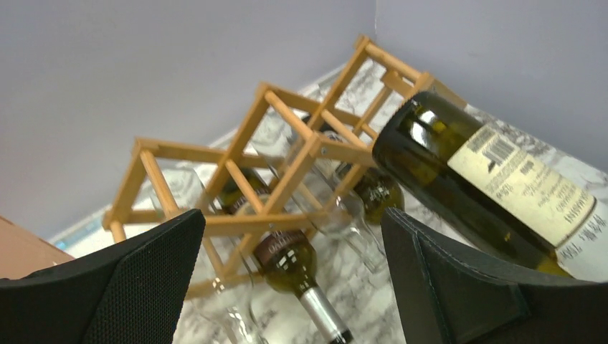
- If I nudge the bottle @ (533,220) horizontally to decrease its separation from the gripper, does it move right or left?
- left
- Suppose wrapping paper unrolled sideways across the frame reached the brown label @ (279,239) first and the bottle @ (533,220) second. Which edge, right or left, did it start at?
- left
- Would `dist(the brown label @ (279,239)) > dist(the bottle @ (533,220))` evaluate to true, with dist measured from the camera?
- yes
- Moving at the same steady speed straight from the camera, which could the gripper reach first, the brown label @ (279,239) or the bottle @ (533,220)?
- the bottle
